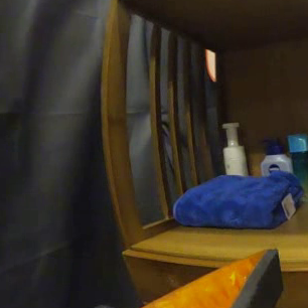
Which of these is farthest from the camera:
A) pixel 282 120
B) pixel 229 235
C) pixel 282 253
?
pixel 282 120

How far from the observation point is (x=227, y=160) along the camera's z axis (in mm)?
657

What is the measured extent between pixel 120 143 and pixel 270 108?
0.37m

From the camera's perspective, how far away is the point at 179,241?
44.4 cm

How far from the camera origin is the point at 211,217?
47.6 centimetres

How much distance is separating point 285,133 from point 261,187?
216 millimetres

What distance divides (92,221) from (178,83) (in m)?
0.69

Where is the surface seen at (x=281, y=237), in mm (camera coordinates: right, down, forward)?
(148, 122, 379)

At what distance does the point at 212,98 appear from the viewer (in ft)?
2.24

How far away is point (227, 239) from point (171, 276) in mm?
98

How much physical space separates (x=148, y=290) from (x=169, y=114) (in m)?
0.32

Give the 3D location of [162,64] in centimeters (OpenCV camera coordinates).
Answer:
(0.7, -17.7, 57.7)

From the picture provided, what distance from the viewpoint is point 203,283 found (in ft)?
0.41

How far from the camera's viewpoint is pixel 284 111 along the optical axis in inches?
25.17

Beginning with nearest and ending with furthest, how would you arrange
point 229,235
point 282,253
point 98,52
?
point 282,253
point 229,235
point 98,52

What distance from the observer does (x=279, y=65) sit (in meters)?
0.64

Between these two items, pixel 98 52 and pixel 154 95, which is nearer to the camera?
pixel 154 95

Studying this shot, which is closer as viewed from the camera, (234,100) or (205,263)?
(205,263)

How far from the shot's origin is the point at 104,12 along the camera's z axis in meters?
1.23

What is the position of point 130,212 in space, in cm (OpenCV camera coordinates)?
(-3.9, 8.9, 45.5)

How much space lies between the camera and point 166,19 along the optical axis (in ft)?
1.75

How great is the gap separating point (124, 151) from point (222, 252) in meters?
0.19
